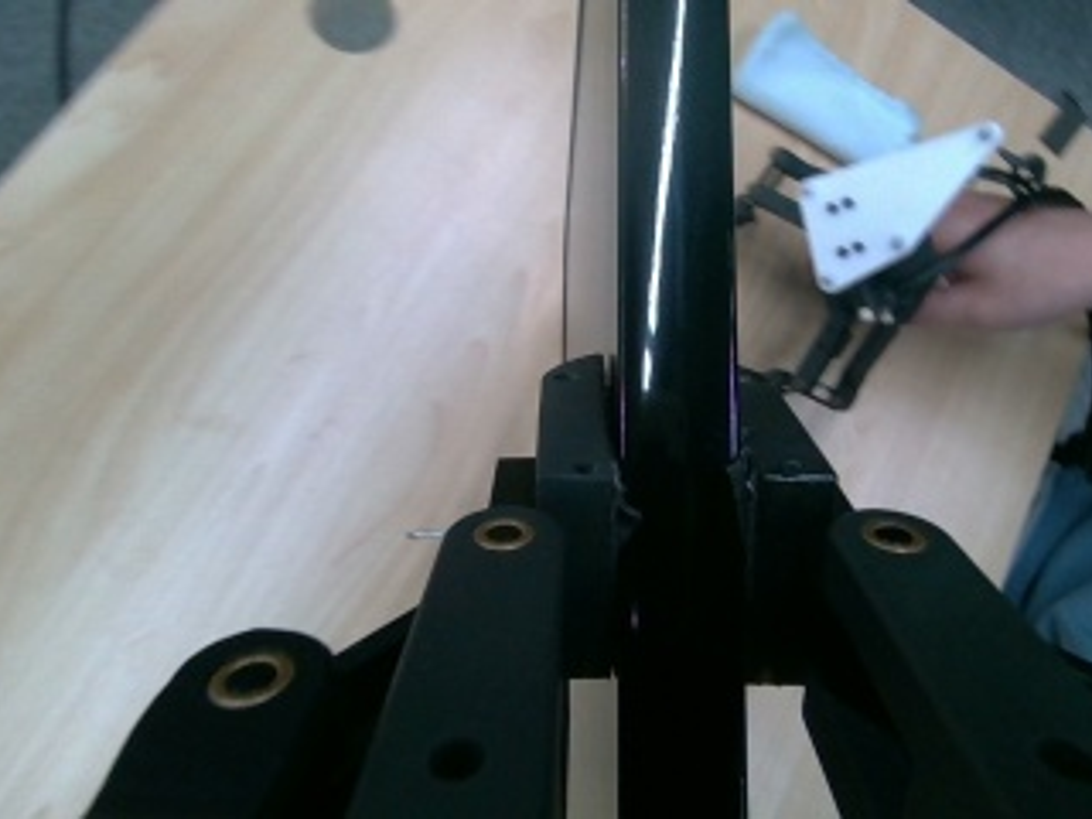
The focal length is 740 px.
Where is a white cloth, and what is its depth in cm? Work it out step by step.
Location: (800, 87)
Opposite edges: (799, 133), (850, 70)
Apparent size = √((850 − 799)² + (133 − 70)²) = 81 px
Real size ≈ 5.4 cm
Depth = focal length × real size ÷ apparent size = 740 × 5.4 ÷ 81 = 49.3 cm
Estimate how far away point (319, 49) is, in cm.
42.4
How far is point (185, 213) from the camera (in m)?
0.392
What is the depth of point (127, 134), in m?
0.393
